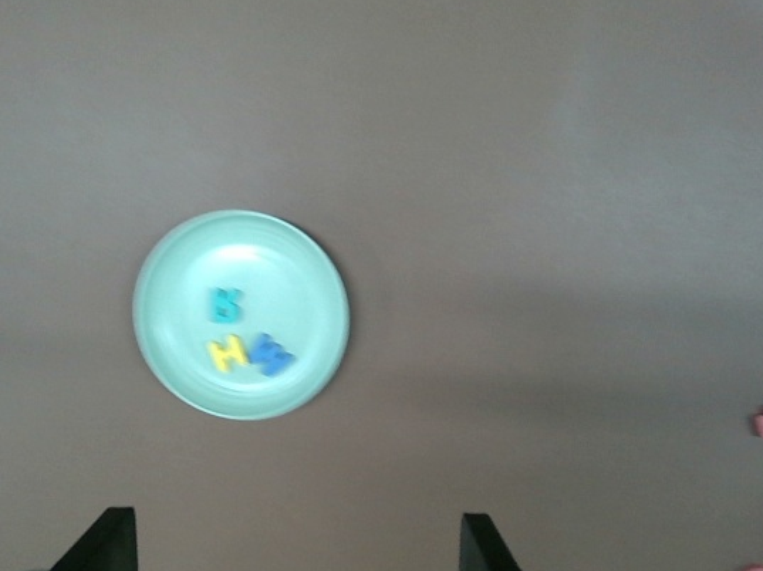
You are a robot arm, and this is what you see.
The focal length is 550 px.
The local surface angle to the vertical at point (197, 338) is 89°.
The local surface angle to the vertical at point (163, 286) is 62°.
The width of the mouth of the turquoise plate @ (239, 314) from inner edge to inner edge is 19 cm.
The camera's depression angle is 83°.
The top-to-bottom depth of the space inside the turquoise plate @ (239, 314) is 2 cm.
